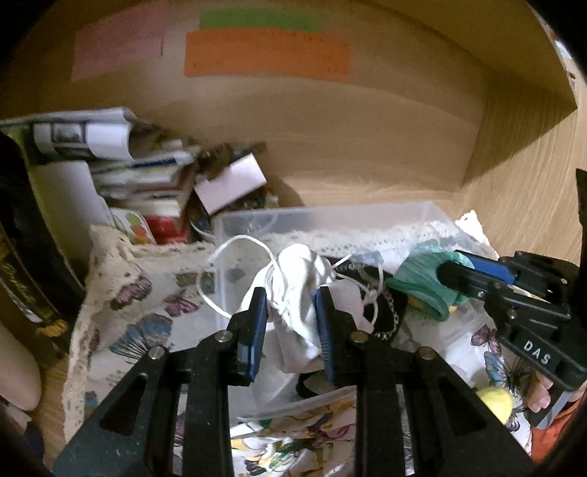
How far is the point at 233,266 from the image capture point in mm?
237

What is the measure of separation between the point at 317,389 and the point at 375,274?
11.4 cm

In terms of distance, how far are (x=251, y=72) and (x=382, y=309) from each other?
283 mm

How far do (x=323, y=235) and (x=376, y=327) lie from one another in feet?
0.453

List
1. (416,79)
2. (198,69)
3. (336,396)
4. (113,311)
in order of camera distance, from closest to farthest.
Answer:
(336,396) → (113,311) → (198,69) → (416,79)

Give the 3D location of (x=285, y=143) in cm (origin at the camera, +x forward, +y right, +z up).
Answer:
(28.2, -1.1, 12.5)

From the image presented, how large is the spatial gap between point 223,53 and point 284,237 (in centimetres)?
23.5

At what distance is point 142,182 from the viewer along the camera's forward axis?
5.87 inches

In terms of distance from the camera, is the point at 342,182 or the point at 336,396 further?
the point at 342,182

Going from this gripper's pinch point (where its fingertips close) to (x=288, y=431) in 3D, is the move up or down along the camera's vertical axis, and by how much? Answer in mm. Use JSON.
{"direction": "down", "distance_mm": 67}

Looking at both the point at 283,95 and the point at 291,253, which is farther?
the point at 283,95

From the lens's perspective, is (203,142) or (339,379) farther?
(203,142)

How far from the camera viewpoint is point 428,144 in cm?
31.9

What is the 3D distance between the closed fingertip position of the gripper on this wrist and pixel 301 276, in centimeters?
2.2

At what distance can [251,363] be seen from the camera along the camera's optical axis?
2.71 inches

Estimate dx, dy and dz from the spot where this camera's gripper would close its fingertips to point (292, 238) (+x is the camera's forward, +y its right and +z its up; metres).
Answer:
(0.125, 0.000, 0.034)

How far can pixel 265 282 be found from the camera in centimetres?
12.8

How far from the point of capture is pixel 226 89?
0.219 meters

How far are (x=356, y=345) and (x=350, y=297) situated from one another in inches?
2.20

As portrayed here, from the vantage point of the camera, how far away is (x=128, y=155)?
13.2 cm

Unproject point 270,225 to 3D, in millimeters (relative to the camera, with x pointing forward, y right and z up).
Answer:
(216, -21, 12)

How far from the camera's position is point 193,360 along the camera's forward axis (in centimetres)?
6.3

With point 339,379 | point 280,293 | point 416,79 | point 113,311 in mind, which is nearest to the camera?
point 339,379

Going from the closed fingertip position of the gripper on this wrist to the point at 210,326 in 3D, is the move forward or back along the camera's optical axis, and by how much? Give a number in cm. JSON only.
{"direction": "forward", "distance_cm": 4.5}

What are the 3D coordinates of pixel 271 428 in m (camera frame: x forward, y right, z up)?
(0.086, -0.011, -0.100)

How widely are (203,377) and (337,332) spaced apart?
5.2cm

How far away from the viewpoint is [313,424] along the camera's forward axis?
0.294 ft
